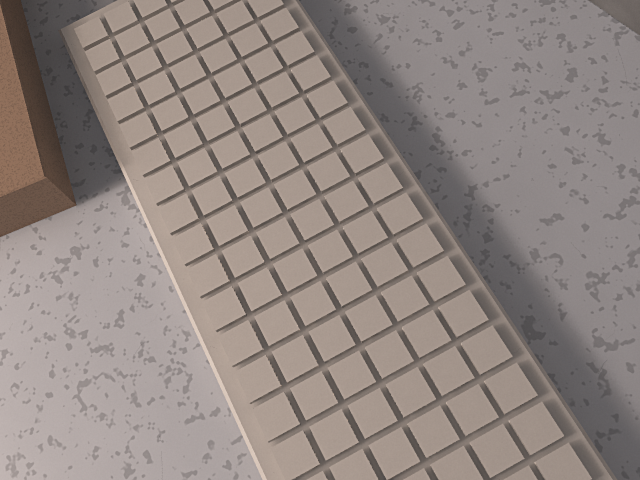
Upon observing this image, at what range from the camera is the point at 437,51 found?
397 mm

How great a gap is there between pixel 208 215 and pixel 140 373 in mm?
84

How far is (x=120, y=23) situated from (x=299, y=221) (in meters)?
0.168

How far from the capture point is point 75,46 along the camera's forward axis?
1.369 feet

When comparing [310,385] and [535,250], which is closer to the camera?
[310,385]

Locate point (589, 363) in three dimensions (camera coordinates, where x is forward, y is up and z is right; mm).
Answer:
(324, -55, 121)

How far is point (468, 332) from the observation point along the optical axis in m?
0.323

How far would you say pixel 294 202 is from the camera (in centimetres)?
35.6

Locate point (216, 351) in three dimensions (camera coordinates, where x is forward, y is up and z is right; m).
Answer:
(0.336, -0.052, -0.048)

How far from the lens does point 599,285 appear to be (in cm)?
33.6

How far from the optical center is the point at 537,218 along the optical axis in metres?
0.353

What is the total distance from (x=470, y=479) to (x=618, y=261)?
0.411ft

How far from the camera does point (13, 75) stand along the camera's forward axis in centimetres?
38.9

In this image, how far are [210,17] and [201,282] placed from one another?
158mm

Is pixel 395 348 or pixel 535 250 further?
pixel 535 250

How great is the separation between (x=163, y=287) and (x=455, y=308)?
5.78 inches

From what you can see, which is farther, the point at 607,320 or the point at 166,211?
the point at 166,211

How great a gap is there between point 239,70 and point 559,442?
244 millimetres

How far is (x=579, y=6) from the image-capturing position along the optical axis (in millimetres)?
395

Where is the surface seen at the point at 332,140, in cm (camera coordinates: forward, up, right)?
(37.0, 5.1, 0.6)

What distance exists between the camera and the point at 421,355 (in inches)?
12.56
